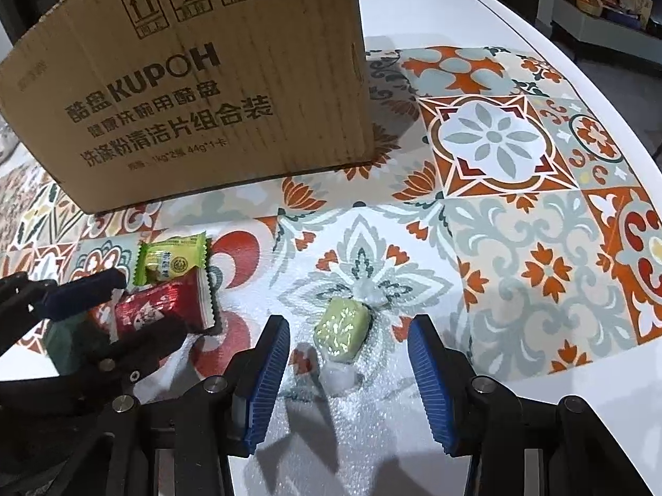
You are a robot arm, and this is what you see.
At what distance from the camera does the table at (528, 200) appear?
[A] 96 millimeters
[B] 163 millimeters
B
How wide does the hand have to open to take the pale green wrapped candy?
22 millimeters
